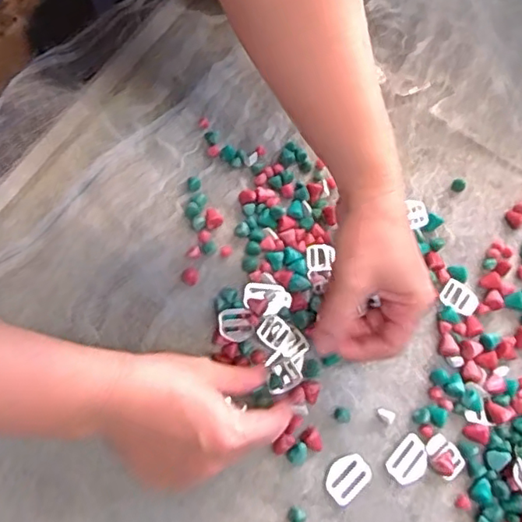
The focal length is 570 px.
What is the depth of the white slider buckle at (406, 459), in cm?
40.9
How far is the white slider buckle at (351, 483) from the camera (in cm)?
40.3
